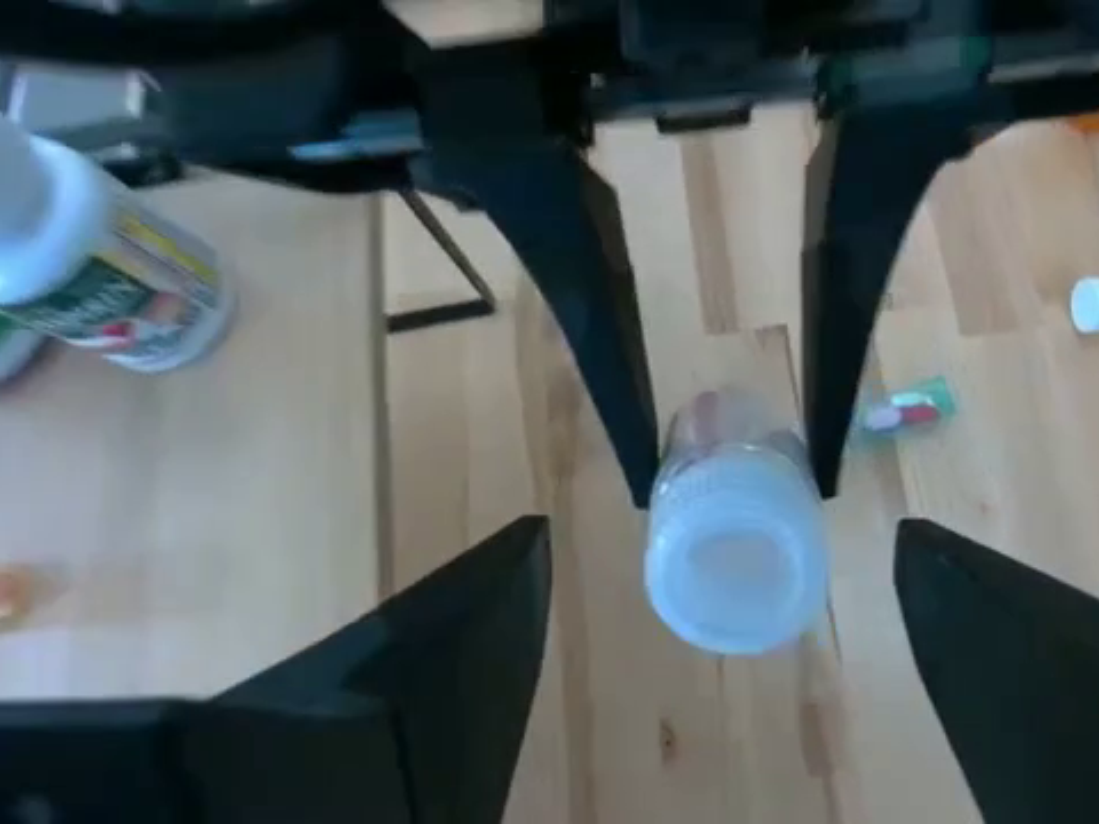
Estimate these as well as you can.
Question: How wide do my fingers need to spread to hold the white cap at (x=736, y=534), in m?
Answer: It's about 0.030 metres across.

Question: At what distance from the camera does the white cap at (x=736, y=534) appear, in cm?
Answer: Approximately 12.3 centimetres.

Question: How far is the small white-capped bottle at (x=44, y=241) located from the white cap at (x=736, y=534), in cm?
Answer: Around 20.1 centimetres, point to point.

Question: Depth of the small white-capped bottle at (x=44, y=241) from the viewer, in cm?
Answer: About 19.4 centimetres from the camera.

